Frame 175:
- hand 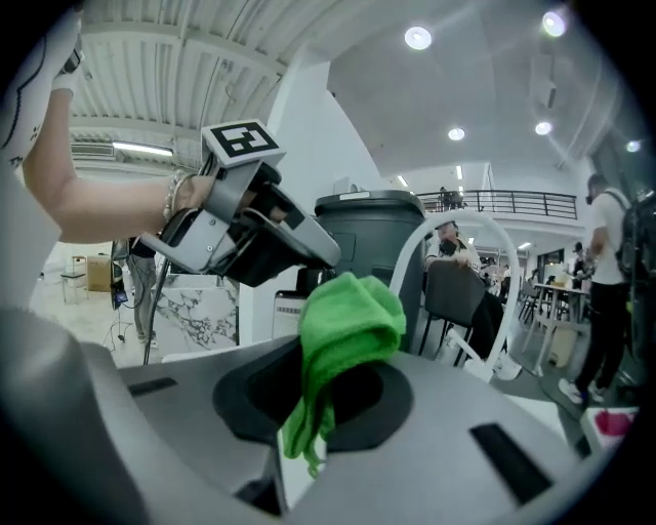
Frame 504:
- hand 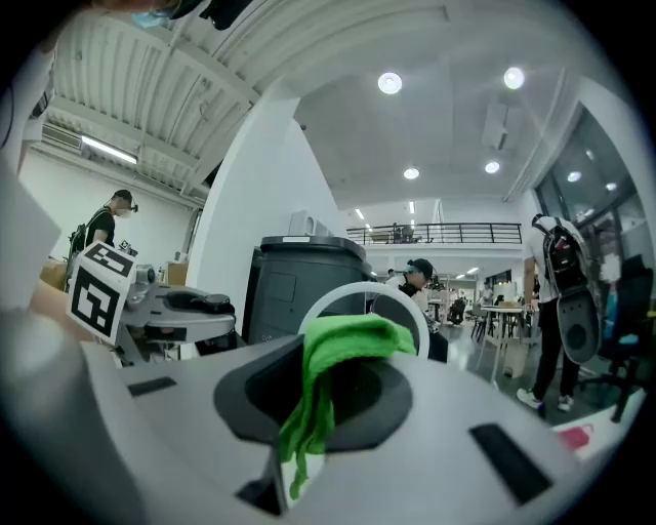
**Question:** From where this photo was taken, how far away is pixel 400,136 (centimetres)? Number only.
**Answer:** 333.8

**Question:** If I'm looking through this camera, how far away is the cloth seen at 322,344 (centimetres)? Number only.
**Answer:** 7.6

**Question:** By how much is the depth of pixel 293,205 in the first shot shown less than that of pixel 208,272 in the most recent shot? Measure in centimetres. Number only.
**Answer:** 41.3

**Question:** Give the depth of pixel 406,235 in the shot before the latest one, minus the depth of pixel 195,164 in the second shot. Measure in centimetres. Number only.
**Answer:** -129.7

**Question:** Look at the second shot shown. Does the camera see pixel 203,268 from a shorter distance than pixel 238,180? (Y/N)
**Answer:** Y

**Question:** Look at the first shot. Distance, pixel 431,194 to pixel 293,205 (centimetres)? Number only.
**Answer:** 626.8

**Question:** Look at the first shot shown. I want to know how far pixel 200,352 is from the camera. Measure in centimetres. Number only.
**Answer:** 65.7

